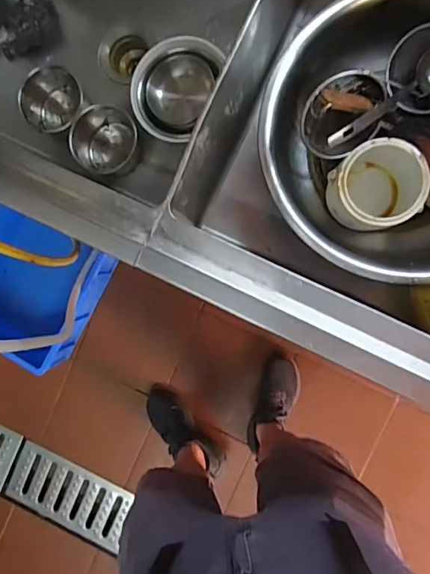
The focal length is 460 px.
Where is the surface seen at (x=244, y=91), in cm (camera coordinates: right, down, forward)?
(4.5, -30.3, 70.5)

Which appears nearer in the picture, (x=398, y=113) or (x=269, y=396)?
(x=398, y=113)

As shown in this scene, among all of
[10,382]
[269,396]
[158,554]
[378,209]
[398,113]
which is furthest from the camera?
[10,382]

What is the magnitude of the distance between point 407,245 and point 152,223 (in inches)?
19.86

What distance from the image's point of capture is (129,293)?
1.384m

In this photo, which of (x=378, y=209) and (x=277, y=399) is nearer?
(x=378, y=209)

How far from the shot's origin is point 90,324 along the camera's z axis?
4.663ft

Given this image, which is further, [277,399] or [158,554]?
[277,399]

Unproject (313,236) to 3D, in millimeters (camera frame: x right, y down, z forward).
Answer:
(148, -78, 706)

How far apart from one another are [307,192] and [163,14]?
1.472 feet

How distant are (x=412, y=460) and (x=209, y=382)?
61.2cm

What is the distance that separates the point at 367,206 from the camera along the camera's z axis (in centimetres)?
80.7

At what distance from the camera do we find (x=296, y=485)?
0.777 metres

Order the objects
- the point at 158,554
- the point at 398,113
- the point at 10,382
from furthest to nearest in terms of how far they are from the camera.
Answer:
the point at 10,382, the point at 398,113, the point at 158,554

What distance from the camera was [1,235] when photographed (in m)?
1.276

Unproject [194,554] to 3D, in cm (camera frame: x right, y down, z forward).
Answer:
(-2.8, 34.4, 60.8)

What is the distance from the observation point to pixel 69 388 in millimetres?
1456

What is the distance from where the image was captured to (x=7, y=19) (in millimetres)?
849

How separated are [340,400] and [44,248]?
1004mm

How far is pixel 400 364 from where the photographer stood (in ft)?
1.804

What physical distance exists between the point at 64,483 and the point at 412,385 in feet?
4.158

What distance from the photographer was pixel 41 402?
1464mm

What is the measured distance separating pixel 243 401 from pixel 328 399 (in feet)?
0.832
